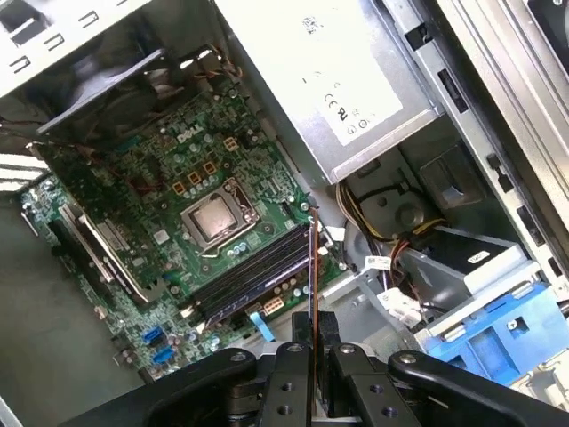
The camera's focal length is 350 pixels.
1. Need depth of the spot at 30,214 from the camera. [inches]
13.8
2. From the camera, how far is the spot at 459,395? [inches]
3.6
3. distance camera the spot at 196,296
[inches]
13.9
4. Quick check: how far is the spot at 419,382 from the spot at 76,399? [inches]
11.6
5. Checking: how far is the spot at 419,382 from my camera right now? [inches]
3.9
